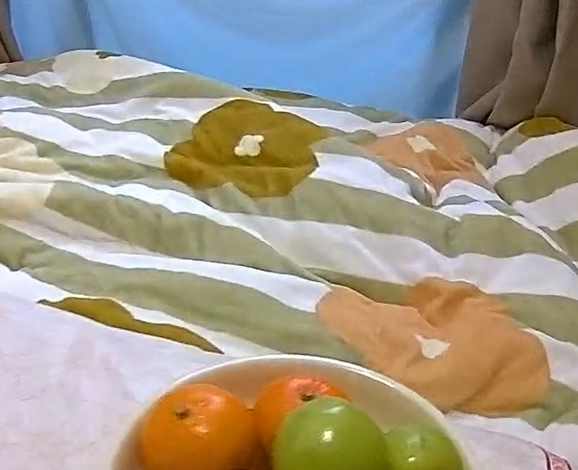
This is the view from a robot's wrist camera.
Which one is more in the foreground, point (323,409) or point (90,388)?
Point (323,409).
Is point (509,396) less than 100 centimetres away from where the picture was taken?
Yep.
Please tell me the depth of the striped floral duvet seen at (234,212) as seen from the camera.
Roughly 95.7 centimetres.
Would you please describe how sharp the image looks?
Slightly soft, but clear enough.
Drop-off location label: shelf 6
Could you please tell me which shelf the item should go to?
Shelf 6
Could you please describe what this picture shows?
A pale bowl holding orange and green fruit sits in front of a striped, flower-patterned duvet, with a blue backdrop and brownish curtains behind it.
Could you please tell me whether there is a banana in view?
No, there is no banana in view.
